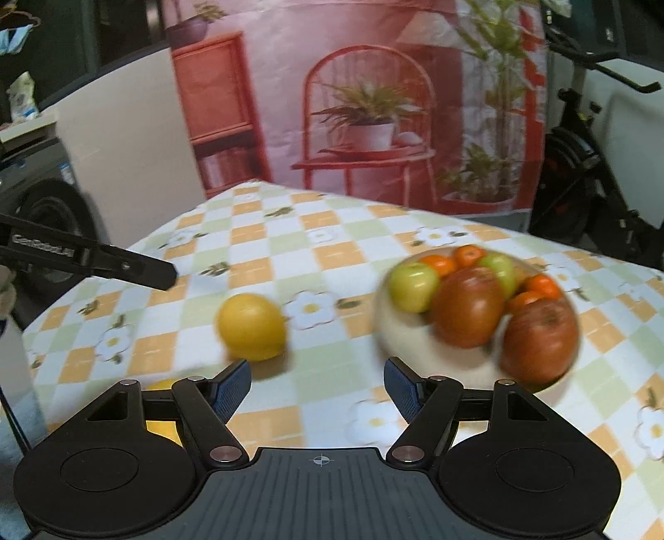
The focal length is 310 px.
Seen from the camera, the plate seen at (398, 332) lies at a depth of 25.4 centimeters.
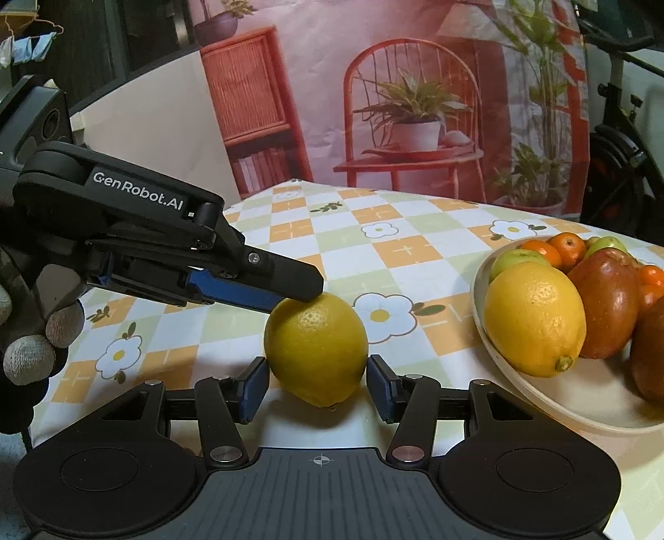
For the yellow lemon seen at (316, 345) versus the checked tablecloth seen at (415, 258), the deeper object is the checked tablecloth.
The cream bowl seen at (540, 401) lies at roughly 10.9 centimeters from the camera.
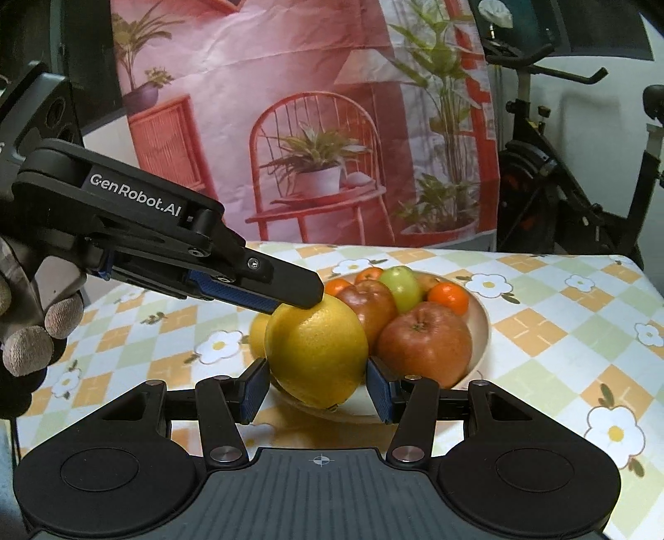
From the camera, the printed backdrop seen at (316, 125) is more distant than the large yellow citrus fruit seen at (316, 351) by 70.4 centimeters.
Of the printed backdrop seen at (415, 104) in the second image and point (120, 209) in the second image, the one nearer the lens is point (120, 209) in the second image.
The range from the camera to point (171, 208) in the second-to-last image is 9.1 centimeters.
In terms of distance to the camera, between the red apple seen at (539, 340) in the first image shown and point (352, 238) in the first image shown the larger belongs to point (352, 238) in the first image shown.
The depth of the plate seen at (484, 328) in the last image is 21.6 centimeters.
